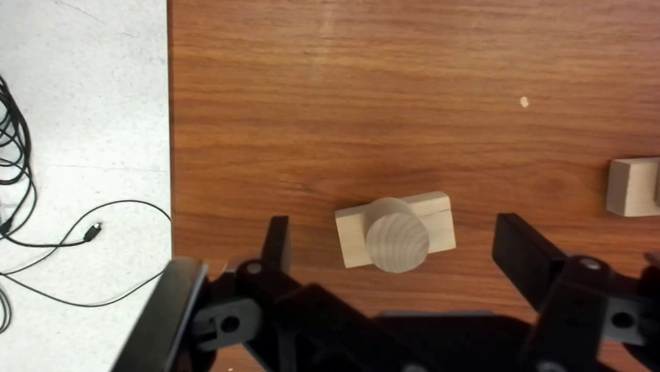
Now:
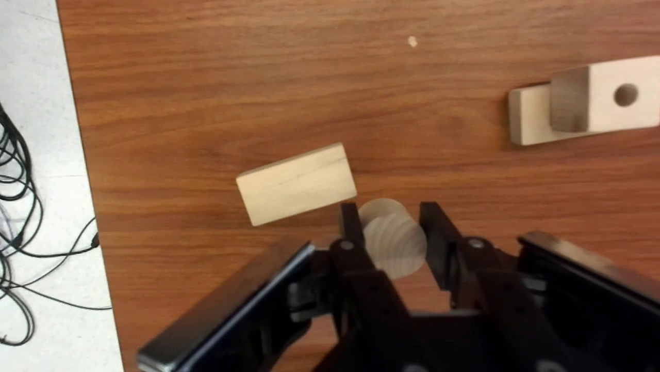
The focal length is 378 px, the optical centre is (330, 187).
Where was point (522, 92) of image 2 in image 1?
[630, 164]
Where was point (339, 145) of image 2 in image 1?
[445, 197]
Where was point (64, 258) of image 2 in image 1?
[53, 249]
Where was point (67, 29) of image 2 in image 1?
[178, 48]
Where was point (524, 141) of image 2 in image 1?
[626, 213]
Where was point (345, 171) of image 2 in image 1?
[447, 222]
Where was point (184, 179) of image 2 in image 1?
[274, 211]
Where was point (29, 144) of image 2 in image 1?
[31, 128]
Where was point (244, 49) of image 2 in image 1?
[356, 90]
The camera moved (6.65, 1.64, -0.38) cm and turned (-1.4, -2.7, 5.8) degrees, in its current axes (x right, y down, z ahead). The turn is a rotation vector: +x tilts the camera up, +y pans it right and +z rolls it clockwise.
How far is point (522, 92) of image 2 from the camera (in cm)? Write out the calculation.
Match in image 1: (630, 164)
Lens distortion: small
With the camera's turn undone = (630, 164) rotated by (1.4, 2.7, -5.8) degrees = (657, 121)
Parallax in x = 657 − 522 = 135 px
Pixels from centre = 657 − 330 = 327 px
Depth = (focal length × move right − pixels from centre × move ahead) ÷ parallax = (378 × 6.65 − 327 × (-0.38)) ÷ 135 = (2513.7 − (-124.26)) ÷ 135 = 2637.96 ÷ 135 = 19.5 cm
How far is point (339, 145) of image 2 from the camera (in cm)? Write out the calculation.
Match in image 1: (445, 197)
Lens distortion: small
With the camera's turn undone = (445, 197) rotated by (1.4, 2.7, -5.8) degrees = (465, 175)
Parallax in x = 465 − 339 = 126 px
Pixels from centre = 465 − 330 = 135 px
Depth = (focal length × move right − pixels from centre × move ahead) ÷ parallax = (378 × 6.65 − 135 × (-0.38)) ÷ 126 = (2513.7 − (-51.3)) ÷ 126 = 2565 ÷ 126 = 20.4 cm
